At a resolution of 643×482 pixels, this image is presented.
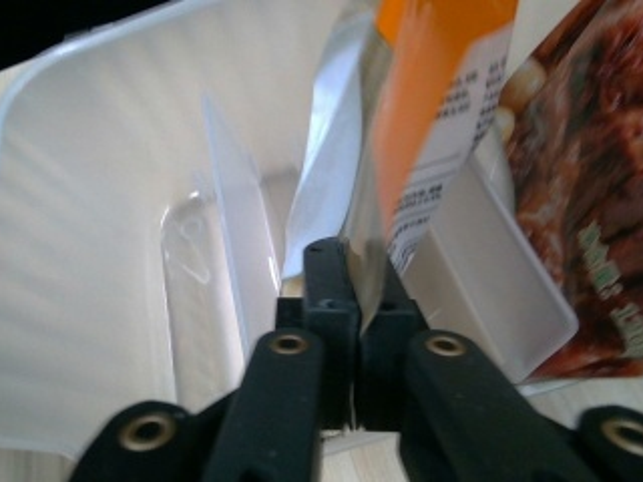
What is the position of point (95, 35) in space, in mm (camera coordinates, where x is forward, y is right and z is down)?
(151, -81, -74)

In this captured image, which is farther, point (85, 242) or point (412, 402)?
point (85, 242)

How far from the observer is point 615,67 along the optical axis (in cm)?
13.9

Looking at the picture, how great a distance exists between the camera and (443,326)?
179mm

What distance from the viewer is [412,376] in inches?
2.69

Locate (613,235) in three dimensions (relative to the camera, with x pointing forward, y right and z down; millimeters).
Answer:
(126, 82, -1)

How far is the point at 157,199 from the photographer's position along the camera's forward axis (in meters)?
0.213

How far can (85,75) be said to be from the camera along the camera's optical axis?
155 millimetres

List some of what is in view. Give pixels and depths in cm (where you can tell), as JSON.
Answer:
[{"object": "pouch", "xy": [435, 131]}, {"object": "bin wall", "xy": [75, 201], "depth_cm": 16.2}, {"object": "meat-print packet", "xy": [625, 181], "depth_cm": 12.6}]

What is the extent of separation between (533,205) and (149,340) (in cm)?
16.8

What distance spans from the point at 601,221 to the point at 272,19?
129mm

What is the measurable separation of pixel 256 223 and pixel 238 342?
0.058 metres

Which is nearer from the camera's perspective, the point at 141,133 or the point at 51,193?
the point at 51,193

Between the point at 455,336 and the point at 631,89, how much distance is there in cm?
10.7

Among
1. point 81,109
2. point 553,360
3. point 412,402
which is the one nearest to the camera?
point 412,402

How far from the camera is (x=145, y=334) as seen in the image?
0.187 metres

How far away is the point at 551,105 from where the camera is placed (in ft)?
0.560

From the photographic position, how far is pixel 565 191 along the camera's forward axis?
15.1 centimetres
